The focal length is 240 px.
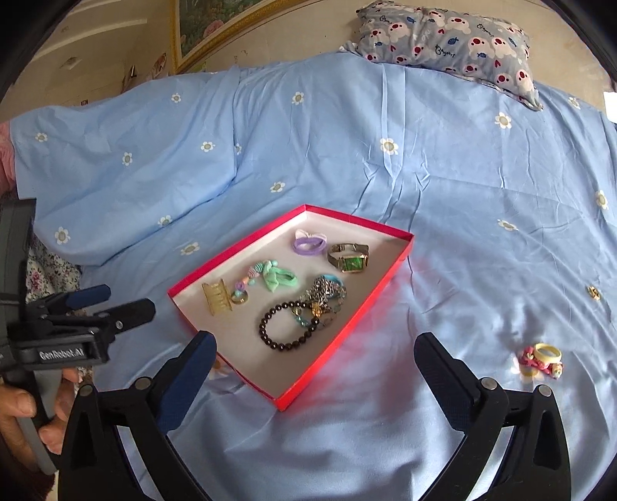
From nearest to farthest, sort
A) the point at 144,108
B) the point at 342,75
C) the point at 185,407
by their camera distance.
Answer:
the point at 185,407 < the point at 342,75 < the point at 144,108

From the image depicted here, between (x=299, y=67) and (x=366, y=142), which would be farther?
(x=299, y=67)

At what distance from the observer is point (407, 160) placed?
0.488m

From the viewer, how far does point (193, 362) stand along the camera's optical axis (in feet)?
0.261

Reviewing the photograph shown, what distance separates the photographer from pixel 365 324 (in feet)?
0.774

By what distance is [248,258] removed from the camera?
1.170 ft

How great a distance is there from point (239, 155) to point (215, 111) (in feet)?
0.746

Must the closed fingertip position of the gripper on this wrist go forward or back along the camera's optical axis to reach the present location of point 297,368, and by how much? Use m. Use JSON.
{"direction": "forward", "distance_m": 0.073}

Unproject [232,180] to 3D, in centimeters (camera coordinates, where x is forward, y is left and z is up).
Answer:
(77.0, 28.7, 30.0)

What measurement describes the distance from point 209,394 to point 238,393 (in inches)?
1.09

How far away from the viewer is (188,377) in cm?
7.4

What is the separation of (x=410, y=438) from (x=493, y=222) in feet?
1.346

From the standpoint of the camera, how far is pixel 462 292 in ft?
0.825

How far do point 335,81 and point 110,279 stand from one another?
0.753 metres

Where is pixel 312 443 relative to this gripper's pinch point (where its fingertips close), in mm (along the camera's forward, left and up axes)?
(8, 2, -94)

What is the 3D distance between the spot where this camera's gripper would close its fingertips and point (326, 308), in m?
0.128

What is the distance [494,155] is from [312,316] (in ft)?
1.771

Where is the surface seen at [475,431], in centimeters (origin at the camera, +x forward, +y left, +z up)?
(4.2, -4.5, -4.7)

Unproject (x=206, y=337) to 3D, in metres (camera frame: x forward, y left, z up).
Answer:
(0.094, 0.047, -0.032)

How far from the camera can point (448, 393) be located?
0.226 ft

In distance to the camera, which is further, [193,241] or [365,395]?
[193,241]

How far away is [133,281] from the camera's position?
1.219 feet

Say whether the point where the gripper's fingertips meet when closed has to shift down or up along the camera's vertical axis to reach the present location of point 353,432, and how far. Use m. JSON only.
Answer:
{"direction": "down", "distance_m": 0.087}

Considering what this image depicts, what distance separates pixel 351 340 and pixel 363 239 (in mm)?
187

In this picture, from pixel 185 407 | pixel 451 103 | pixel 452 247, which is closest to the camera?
pixel 185 407

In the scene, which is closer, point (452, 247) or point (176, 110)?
point (452, 247)

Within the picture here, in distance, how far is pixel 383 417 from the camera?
0.480 ft
